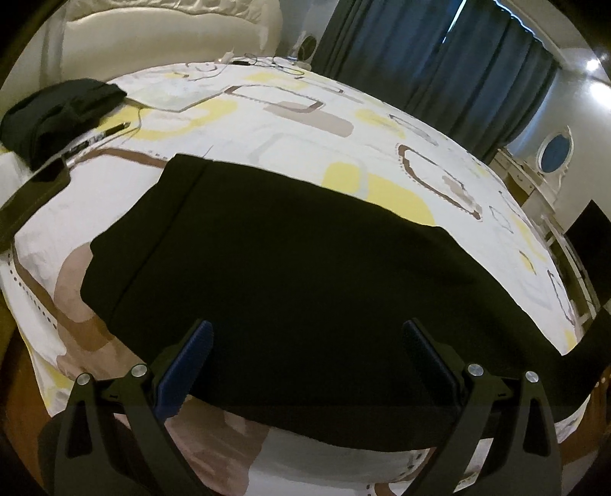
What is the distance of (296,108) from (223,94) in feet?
0.57

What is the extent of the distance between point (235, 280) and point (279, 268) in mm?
30

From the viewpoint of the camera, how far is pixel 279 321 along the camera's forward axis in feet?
0.43

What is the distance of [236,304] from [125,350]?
0.08 metres

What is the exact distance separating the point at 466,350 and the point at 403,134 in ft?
2.33

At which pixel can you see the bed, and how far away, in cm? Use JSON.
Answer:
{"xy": [306, 114], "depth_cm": 44.2}

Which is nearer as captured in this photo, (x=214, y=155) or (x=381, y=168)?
(x=214, y=155)

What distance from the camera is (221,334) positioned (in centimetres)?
11.8

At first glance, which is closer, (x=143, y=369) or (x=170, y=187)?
(x=143, y=369)

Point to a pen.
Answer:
(103,134)

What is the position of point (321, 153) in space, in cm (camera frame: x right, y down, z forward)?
(2.5, -15.3, 32.3)

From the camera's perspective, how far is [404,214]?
287 mm

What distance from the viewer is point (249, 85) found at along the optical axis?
51.2 centimetres

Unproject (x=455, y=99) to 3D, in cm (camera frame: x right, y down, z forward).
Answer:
(207.9, -216.2, 215.3)

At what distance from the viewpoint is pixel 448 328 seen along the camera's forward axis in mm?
157

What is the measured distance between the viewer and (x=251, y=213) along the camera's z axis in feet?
0.56

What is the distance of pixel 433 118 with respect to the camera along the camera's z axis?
2451mm

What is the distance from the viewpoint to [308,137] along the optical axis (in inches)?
13.84

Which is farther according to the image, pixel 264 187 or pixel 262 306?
pixel 264 187
